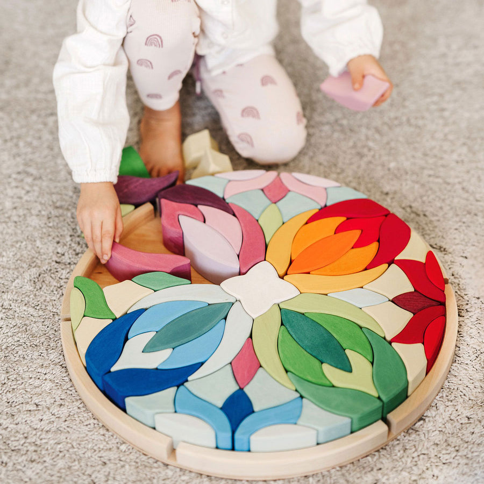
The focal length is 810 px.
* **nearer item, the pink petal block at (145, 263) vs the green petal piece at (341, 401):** green petal piece
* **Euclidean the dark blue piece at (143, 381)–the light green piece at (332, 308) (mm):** 243
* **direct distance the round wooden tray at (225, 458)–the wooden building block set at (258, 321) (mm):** 174
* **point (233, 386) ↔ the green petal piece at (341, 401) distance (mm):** 121
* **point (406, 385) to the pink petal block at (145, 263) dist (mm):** 357
